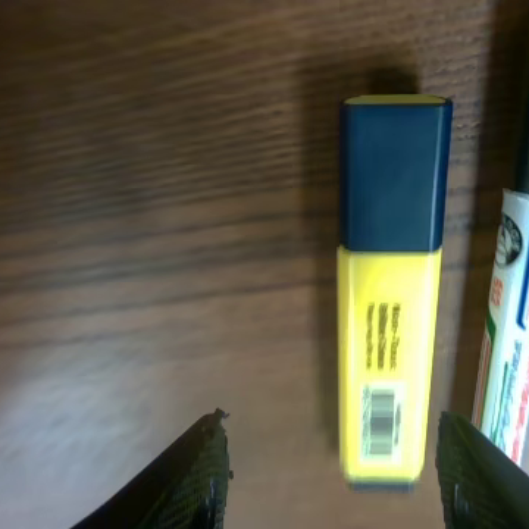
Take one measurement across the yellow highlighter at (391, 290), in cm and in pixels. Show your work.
Physical size ~ 2.3 cm
Edges: (338, 289), (437, 292)
Size in the image = sqrt((437 - 338)**2 + (292 - 289)**2) = 99 px
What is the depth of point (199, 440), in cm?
7.9
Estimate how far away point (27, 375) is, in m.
0.15
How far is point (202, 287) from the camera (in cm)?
13.6
